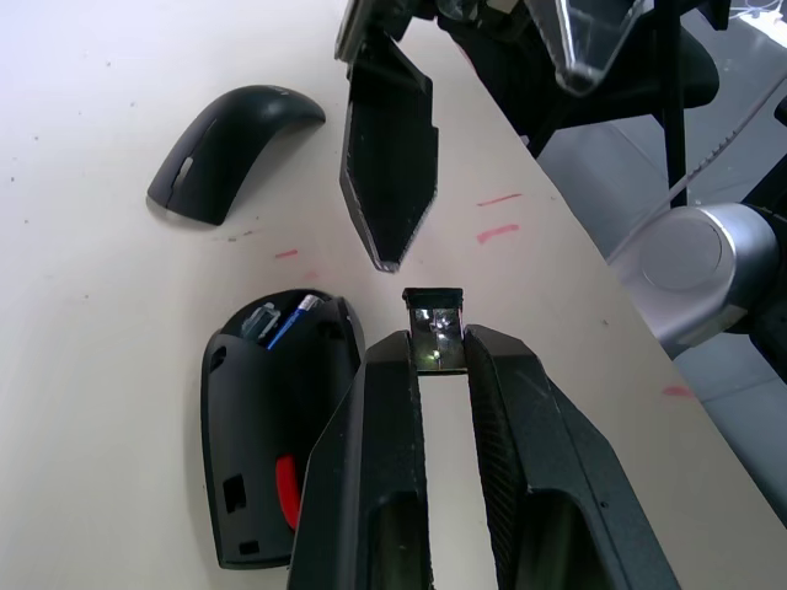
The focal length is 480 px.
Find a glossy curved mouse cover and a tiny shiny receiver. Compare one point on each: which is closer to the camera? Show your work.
Glossy curved mouse cover: pixel (229, 149), depth ~ 24.8 cm
Tiny shiny receiver: pixel (437, 332), depth ~ 10.0 cm
Comparison: 10.0 < 24.8
Closer to the camera: tiny shiny receiver
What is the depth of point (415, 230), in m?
0.136
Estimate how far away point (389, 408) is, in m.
0.069
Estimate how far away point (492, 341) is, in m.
0.090
